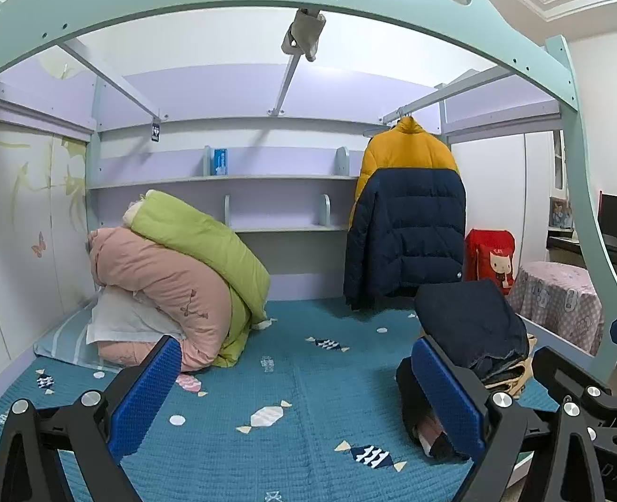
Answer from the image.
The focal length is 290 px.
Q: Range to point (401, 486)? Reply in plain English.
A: The picture puts point (401, 486) at a depth of 41.1 cm.
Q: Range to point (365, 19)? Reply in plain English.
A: The picture puts point (365, 19) at a depth of 122.7 cm.
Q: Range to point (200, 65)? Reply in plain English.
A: The picture puts point (200, 65) at a depth of 112.0 cm.
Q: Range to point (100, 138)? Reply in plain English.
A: The picture puts point (100, 138) at a depth of 112.1 cm.
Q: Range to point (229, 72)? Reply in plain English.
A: The picture puts point (229, 72) at a depth of 115.8 cm.
